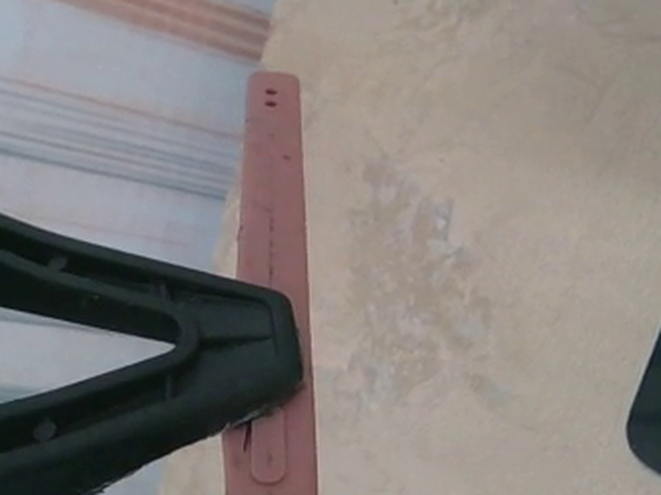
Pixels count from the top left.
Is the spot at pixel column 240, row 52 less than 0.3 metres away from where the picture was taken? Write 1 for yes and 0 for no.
0
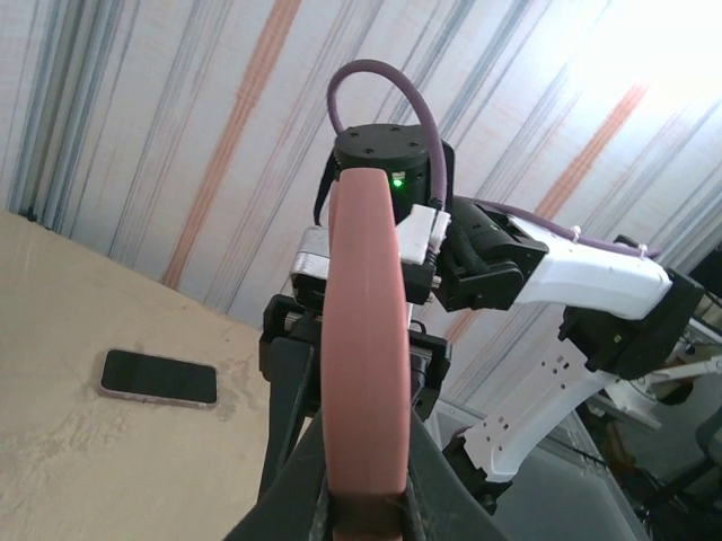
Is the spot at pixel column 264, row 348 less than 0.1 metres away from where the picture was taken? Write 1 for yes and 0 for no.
0
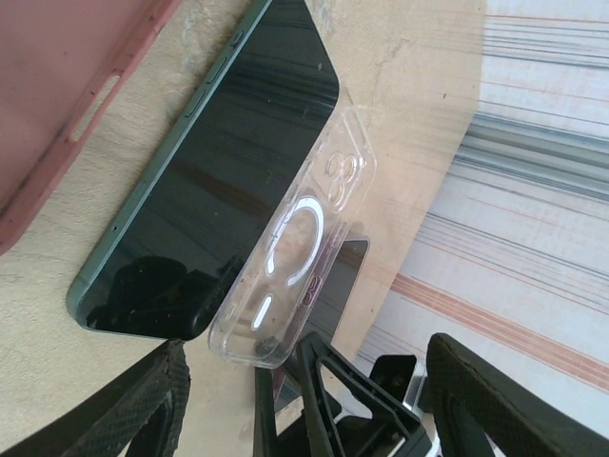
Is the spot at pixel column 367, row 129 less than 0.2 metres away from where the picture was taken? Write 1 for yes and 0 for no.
0
